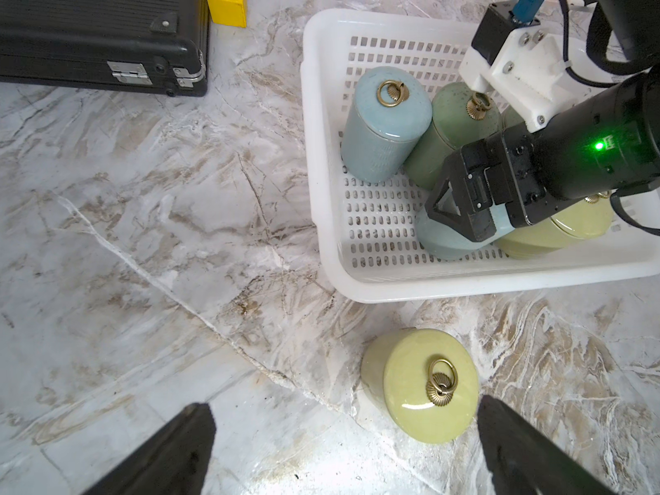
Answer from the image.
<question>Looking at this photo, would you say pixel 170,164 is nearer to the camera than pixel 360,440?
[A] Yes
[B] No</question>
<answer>B</answer>
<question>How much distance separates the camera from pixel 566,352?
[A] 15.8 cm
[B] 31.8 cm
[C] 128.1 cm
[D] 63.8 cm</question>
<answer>B</answer>
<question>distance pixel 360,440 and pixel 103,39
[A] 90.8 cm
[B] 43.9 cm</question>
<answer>B</answer>
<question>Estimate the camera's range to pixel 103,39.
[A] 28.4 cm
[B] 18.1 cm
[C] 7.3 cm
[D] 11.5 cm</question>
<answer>A</answer>
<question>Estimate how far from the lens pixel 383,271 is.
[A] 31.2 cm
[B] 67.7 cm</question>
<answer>A</answer>
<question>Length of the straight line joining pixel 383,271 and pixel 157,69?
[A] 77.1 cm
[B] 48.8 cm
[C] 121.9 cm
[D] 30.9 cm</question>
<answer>D</answer>
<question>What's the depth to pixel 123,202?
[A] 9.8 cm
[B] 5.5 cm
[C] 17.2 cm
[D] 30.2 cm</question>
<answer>D</answer>
